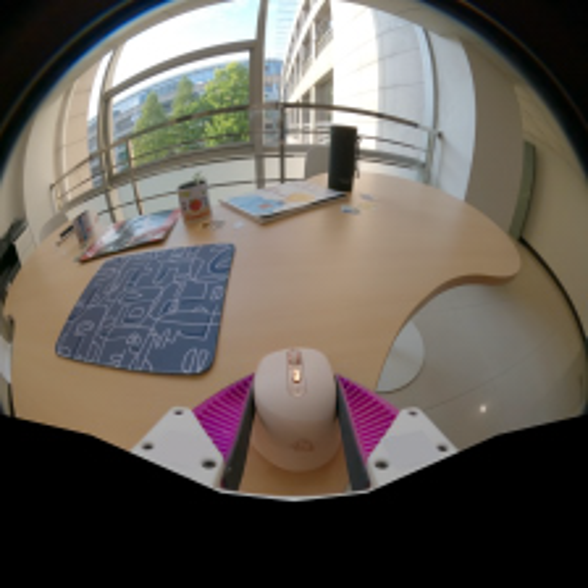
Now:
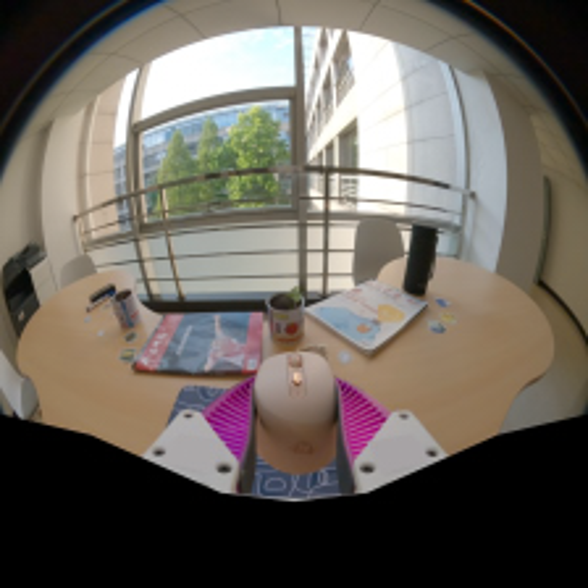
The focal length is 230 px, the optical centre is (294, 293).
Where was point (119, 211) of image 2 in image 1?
[91, 168]
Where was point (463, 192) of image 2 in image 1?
[429, 132]
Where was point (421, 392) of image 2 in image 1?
[306, 248]
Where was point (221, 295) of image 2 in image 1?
hidden
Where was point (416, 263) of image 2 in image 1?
[336, 159]
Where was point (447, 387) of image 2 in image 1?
[342, 248]
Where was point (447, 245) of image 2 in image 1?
[413, 181]
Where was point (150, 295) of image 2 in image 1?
hidden
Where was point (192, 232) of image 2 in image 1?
[156, 174]
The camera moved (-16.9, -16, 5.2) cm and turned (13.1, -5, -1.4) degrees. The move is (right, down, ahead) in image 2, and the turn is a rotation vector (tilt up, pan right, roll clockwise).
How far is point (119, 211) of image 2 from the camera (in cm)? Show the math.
Same point in image 1: (91, 168)
Lens distortion: too large to triangulate
Depth ≈ 165.5 cm
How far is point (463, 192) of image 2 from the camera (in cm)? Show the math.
Same point in image 1: (429, 132)
Lens distortion: too large to triangulate
Depth ≈ 149.9 cm
